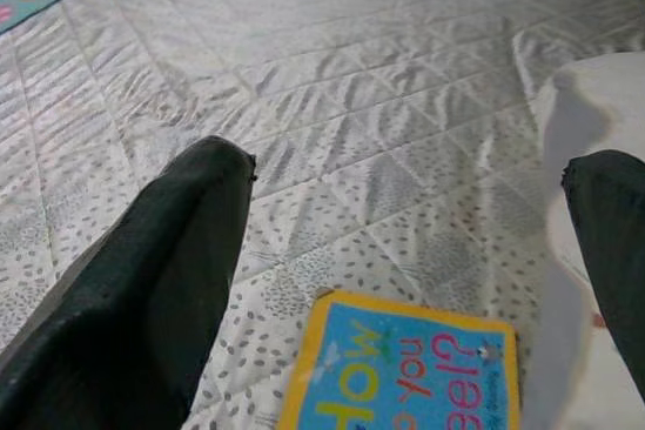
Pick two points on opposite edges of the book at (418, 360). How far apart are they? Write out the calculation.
True size: about 18.9 cm
Edges: (297, 360), (516, 360)
Apparent size = 516 - 297 = 219 px
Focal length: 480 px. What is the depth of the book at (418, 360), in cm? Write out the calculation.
Depth = focal length * true size / apparent size = 480 * 18.9 / 219 = 41.4 cm
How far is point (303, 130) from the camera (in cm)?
65.7
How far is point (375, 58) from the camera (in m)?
0.819
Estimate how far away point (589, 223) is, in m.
0.094
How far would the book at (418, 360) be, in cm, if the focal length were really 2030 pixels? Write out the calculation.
Depth = focal length * true size / apparent size = 2030 * 18.9 / 219 = 175.2 cm
